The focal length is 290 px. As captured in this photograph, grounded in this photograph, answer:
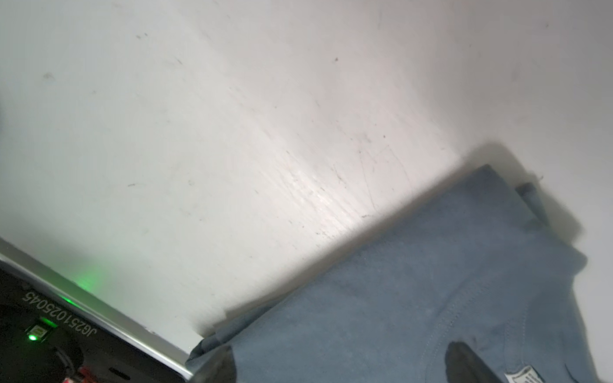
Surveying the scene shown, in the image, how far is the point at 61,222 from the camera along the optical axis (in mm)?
181

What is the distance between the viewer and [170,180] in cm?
15.5

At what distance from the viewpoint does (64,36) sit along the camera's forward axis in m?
0.13

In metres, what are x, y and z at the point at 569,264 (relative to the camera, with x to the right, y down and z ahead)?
(0.130, 0.034, 0.130)

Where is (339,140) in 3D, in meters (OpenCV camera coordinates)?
(0.015, -0.021, 0.128)

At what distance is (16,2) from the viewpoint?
12.7cm

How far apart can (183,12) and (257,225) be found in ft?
0.30

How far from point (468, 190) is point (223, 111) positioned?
11.1 cm

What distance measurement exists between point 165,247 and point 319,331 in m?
0.10

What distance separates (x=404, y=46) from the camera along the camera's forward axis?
0.355 ft

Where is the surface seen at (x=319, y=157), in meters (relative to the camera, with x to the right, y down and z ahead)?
(0.007, -0.015, 0.134)

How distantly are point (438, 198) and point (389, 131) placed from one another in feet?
0.12

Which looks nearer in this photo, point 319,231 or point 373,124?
point 373,124

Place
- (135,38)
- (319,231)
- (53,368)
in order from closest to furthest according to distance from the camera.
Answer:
(135,38)
(319,231)
(53,368)

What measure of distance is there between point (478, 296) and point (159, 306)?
0.19 m

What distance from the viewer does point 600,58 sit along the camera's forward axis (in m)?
0.10

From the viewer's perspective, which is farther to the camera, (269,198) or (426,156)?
(269,198)

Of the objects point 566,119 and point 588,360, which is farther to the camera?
point 588,360

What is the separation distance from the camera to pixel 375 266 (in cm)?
14.8

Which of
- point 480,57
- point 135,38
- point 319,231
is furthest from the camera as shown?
point 319,231

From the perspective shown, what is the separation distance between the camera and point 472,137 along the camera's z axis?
0.389 ft

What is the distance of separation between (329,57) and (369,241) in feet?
0.27

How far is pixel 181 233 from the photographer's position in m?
0.17
